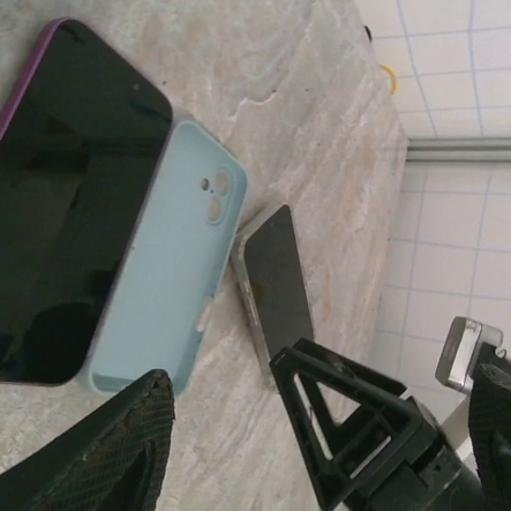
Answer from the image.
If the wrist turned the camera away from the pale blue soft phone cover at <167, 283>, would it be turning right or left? Right
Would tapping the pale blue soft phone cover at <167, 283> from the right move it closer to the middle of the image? No
